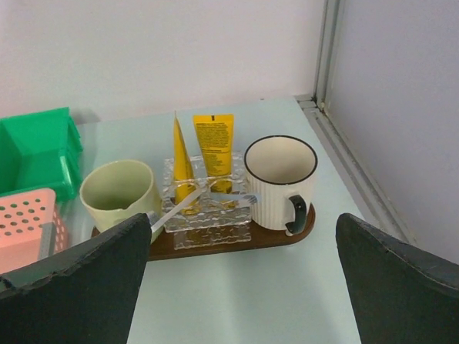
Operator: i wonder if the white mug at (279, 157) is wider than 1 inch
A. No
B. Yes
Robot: B
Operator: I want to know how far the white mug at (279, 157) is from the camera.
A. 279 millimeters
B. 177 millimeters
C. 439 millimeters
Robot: C
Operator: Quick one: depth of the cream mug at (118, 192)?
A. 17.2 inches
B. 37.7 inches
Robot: A
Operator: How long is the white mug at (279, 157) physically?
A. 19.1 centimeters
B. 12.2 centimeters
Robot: B
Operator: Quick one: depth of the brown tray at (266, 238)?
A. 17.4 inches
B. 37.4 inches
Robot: A
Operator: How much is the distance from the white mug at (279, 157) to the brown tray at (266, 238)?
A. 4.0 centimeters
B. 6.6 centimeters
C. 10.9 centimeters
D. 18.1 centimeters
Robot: C
